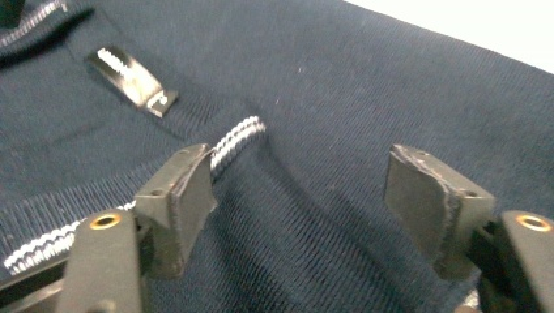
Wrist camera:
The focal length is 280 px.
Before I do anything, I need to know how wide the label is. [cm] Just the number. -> 1.7
